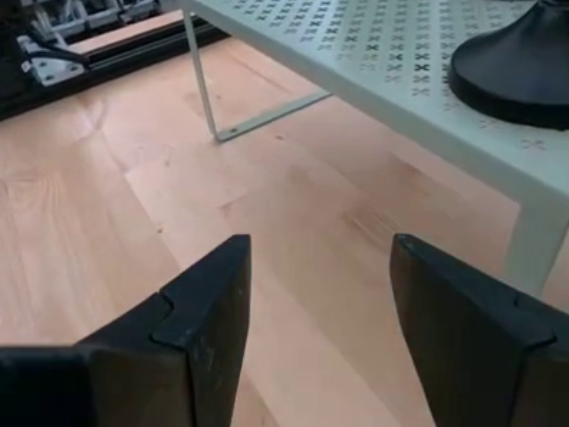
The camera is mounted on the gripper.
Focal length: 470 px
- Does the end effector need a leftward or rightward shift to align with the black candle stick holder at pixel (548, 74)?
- right
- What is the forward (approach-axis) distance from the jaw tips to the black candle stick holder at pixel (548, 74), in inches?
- approximately 2 in
